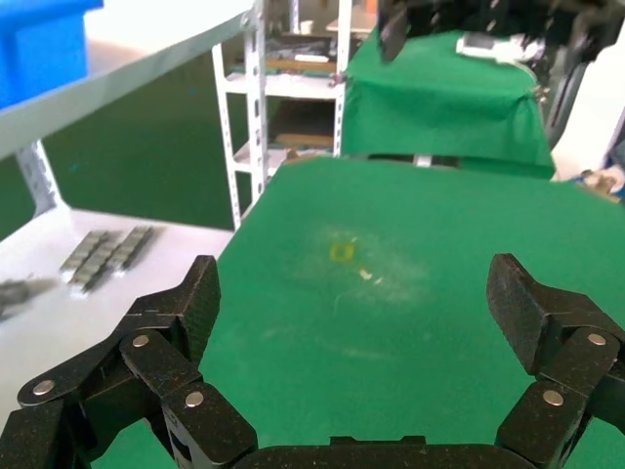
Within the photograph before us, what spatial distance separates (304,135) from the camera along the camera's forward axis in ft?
6.209

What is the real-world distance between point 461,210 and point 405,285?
0.690ft

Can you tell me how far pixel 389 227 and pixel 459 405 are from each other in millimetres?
295

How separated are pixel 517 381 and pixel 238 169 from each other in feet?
5.076

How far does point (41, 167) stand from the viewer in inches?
31.62

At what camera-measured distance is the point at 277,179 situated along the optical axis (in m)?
0.748

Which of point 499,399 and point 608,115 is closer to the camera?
point 499,399

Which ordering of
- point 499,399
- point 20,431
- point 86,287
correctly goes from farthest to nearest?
point 86,287, point 499,399, point 20,431

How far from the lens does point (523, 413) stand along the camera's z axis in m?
0.080

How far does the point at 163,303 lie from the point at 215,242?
2.214ft

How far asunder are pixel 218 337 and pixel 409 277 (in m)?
0.256

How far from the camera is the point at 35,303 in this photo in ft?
2.109

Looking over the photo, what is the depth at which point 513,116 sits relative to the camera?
132.6cm

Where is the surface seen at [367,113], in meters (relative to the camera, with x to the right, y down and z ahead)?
(0.180, -0.392, 1.382)

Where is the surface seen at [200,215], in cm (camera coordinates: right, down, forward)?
(-57.2, -9.7, 219.5)

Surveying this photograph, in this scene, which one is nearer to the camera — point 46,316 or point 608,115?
point 46,316

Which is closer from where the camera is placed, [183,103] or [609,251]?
[609,251]

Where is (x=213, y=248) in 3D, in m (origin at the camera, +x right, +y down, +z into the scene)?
(-0.179, 0.026, 0.776)

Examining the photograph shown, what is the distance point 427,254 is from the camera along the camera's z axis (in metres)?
0.597

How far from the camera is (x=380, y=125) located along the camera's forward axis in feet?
4.642

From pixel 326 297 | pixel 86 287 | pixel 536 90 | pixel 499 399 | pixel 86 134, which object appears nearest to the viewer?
pixel 499 399

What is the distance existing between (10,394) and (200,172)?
6.910 ft

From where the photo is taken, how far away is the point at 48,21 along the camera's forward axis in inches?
10.98
